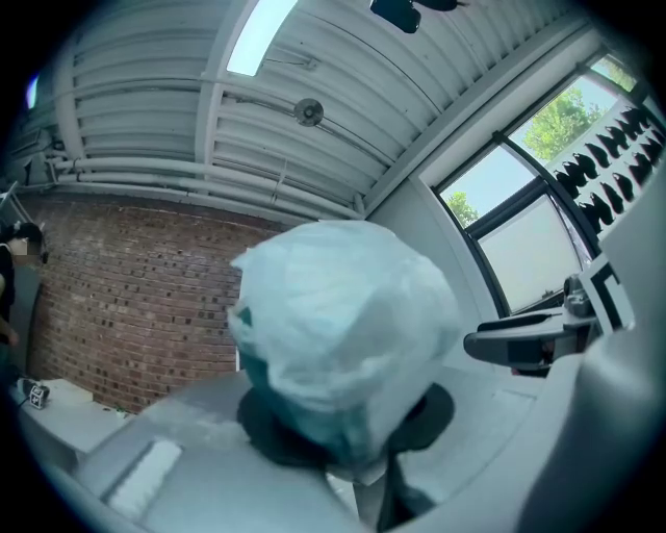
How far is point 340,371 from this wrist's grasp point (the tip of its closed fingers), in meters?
0.059

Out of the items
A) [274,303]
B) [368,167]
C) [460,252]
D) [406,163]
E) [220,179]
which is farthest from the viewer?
[368,167]

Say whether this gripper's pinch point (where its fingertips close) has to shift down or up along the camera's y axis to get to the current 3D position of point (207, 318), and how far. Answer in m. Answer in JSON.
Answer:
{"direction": "down", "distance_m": 0.287}

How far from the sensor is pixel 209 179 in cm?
103.6

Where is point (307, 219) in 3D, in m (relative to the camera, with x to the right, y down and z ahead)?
(-0.307, -0.531, 1.610)

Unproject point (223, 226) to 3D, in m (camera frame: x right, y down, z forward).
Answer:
(-1.039, -0.392, 1.234)

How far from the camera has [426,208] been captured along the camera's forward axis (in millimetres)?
1219

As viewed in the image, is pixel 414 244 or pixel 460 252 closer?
pixel 460 252

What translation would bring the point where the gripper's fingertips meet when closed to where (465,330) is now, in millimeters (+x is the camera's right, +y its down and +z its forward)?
(864, 362, 732)

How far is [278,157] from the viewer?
1.278m

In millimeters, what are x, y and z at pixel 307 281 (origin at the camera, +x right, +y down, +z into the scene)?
(-11, 5, 60)

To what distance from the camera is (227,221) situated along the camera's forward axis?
4.190 feet

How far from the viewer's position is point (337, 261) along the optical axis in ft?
0.211

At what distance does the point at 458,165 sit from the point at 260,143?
187.0cm

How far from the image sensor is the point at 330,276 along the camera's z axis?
0.061 metres

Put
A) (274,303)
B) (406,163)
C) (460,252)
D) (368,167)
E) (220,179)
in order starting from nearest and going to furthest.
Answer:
(274,303), (460,252), (220,179), (406,163), (368,167)

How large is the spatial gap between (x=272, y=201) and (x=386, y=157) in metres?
1.227

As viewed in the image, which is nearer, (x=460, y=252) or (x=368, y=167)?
(x=460, y=252)

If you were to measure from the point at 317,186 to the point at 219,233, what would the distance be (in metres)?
1.130

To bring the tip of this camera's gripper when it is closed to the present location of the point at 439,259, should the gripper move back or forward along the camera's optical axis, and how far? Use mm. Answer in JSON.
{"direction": "forward", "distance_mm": 976}

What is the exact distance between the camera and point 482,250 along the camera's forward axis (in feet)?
3.285

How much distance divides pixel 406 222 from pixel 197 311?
6.178 feet

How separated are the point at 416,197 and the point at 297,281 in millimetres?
1625

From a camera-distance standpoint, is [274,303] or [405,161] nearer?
[274,303]

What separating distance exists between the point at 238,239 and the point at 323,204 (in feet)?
2.758

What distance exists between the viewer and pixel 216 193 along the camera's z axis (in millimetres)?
1151

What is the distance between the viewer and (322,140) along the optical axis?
1202 mm
